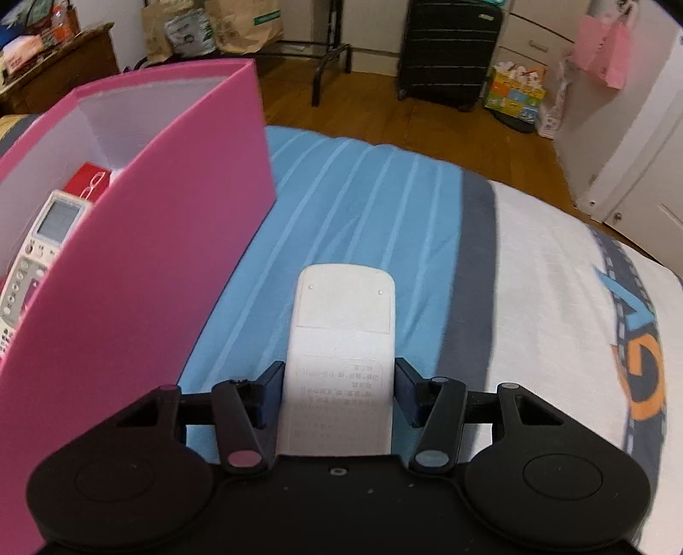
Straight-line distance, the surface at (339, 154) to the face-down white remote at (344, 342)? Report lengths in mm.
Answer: 201
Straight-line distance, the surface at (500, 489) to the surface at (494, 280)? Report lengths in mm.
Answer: 180
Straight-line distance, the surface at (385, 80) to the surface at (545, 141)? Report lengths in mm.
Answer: 813
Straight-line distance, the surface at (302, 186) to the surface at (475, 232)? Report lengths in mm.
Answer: 139
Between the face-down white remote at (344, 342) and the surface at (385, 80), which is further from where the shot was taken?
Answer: surface at (385, 80)
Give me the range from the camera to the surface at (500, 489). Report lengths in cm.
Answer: 4.4
